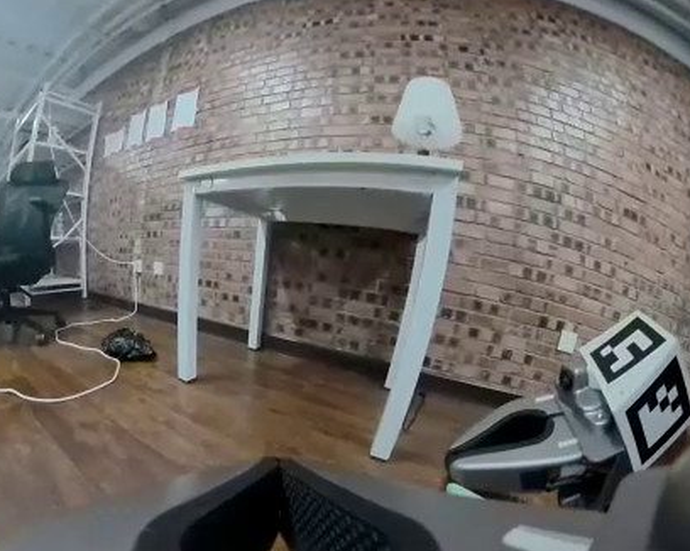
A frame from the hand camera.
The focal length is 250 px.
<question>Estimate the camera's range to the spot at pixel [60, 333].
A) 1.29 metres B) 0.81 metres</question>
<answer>B</answer>
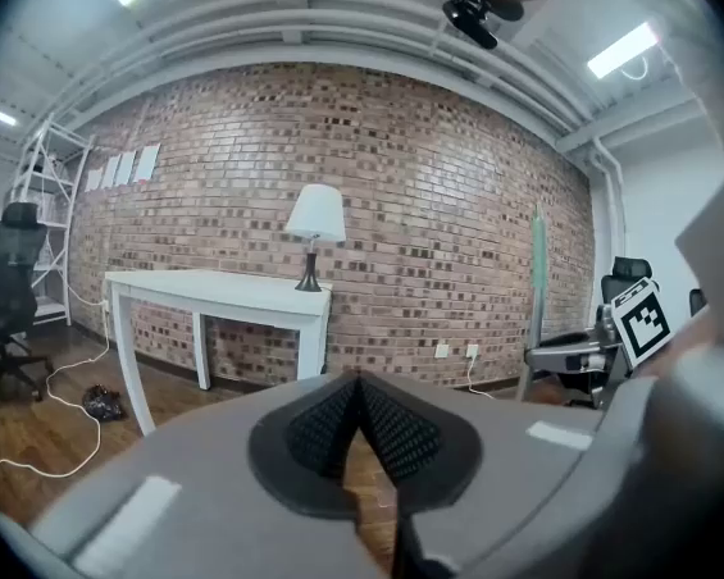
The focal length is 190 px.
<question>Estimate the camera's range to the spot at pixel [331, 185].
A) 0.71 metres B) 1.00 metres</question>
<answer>B</answer>
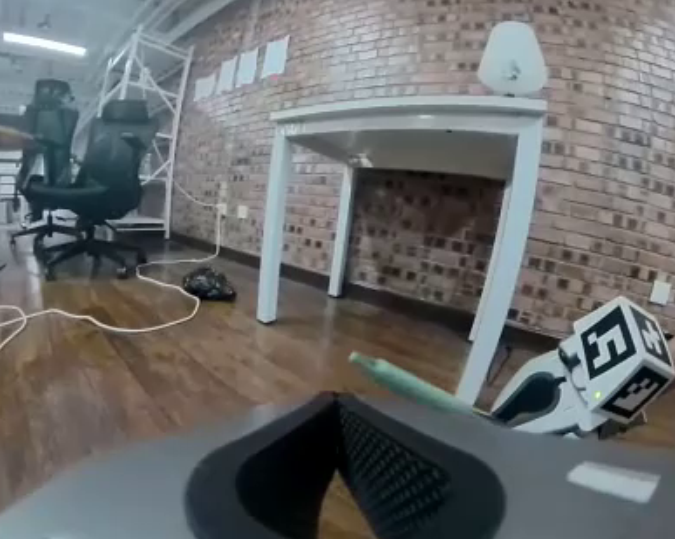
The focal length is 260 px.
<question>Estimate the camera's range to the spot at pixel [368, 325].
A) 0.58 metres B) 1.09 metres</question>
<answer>B</answer>
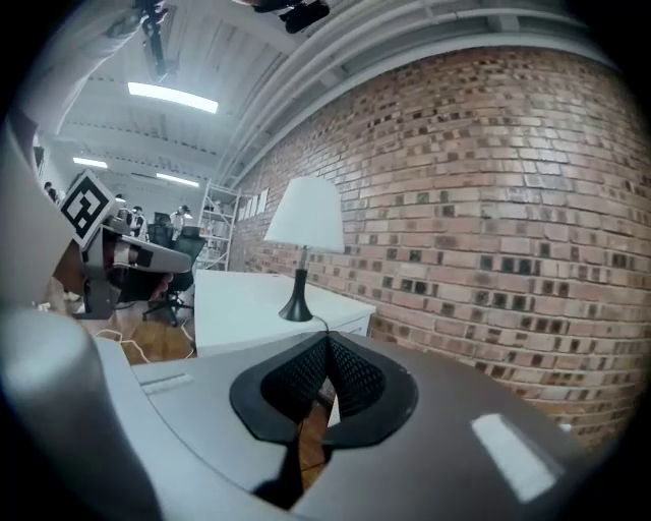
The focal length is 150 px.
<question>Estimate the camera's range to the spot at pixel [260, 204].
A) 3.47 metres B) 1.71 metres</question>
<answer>B</answer>
